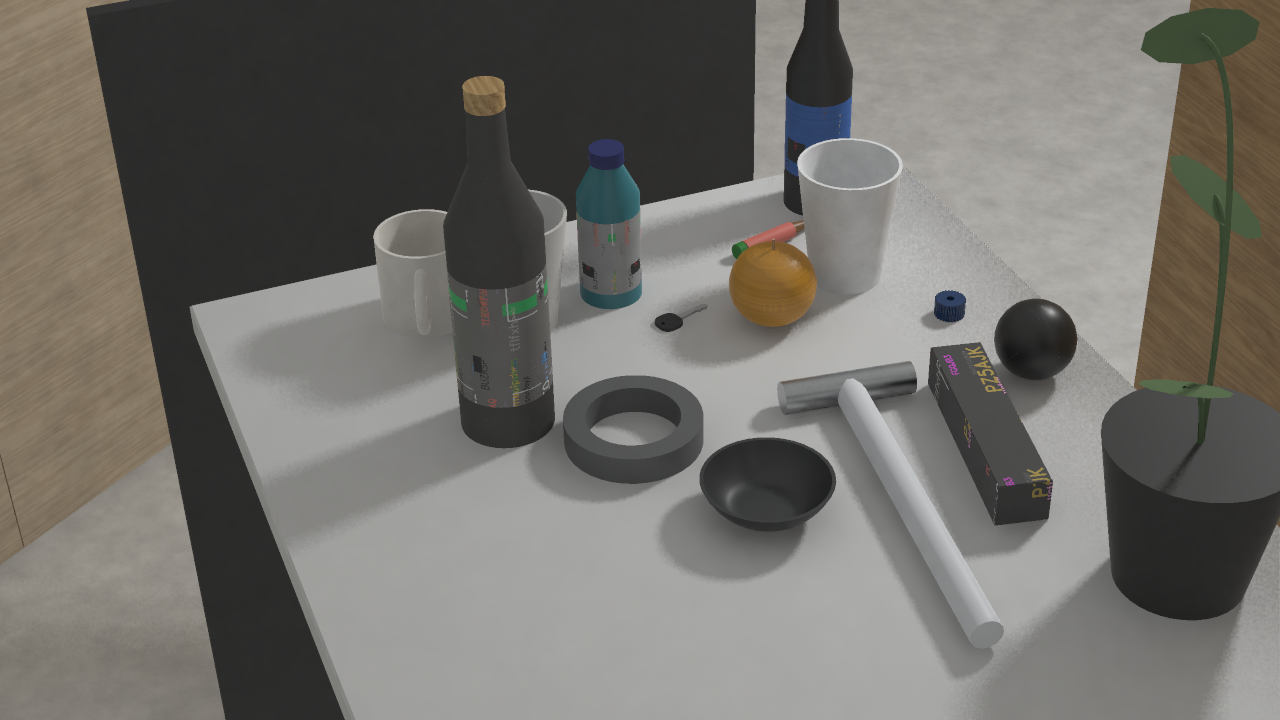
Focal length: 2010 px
**The key at <675, 320> is how far from the camera? Reply in plain English.**
About 1.73 m.

**The ball at <1035, 339> is how far from the camera? Reply in plain English.**
About 1.61 m.

**The hammer at <899, 480> is how far from the camera? Reply in plain English.**
About 1.51 m.

**Point <632, 434> is how far from the camera? Reply in plain English.**
About 1.60 m.

**The cup at <848, 214> is how far from the camera? Reply in plain English.**
About 1.70 m.

**Point <851, 699> is how far from the camera? Reply in plain English.**
About 1.35 m.

